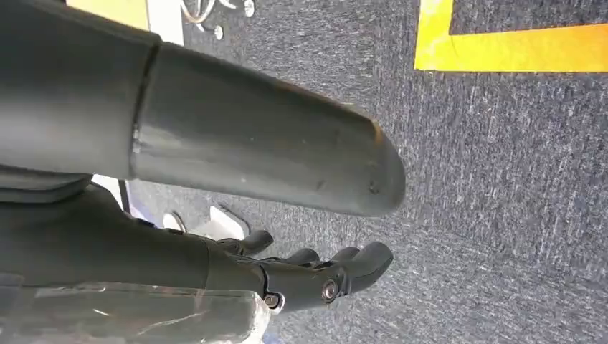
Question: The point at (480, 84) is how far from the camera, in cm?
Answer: 53.9 cm

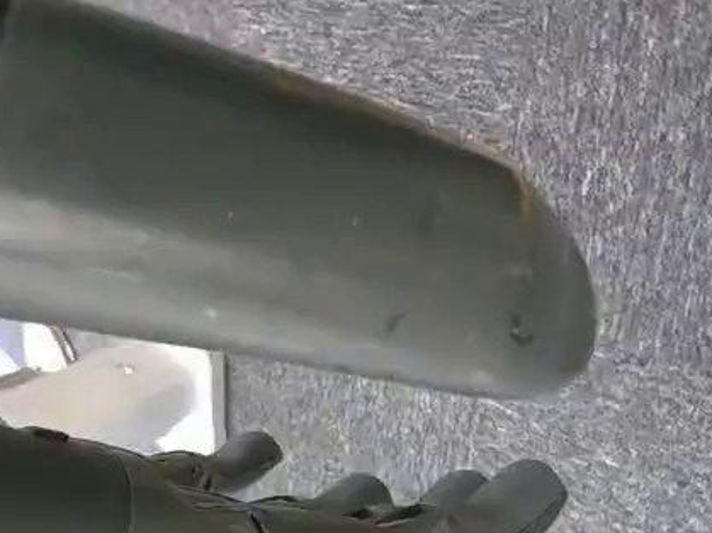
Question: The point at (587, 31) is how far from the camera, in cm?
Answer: 64.9 cm

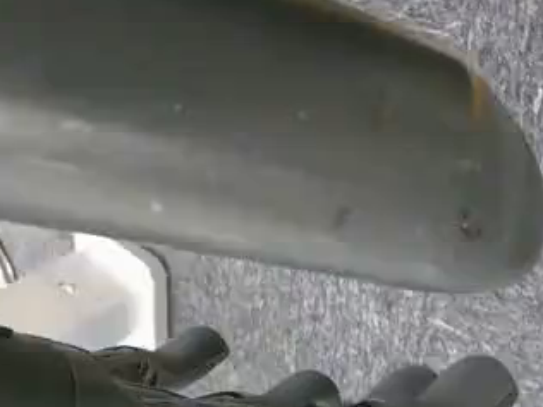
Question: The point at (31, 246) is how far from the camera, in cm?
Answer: 167.9 cm

